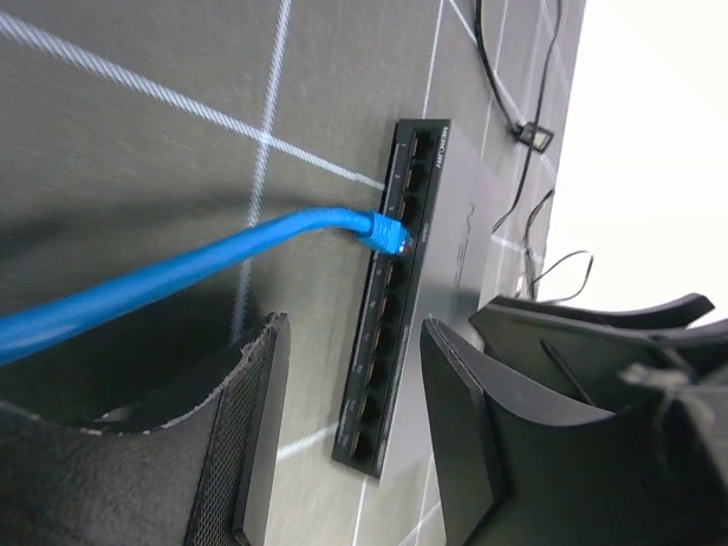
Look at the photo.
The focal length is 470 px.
<question>camera to point 149,369 distance pls</question>
<answer>about 119 mm</answer>
<question>Does point 209,492 lie beyond 40 mm of the camera? Yes or no?</question>
<answer>yes</answer>
<question>Between point 242,324 and point 350,138, which is nearer the lens?</question>
<answer>point 242,324</answer>
<question>Give me the range from the camera to point 234,77.</question>
<answer>about 128 mm</answer>
<question>Guess how far point 403,512 is from the lens.</question>
<answer>about 300 mm</answer>
<question>depth from camera for point 649,294</question>
<answer>about 606 mm</answer>
<question>Not the pixel distance, the real one: how far is point 209,492 from point 242,324?</question>
<answer>about 78 mm</answer>
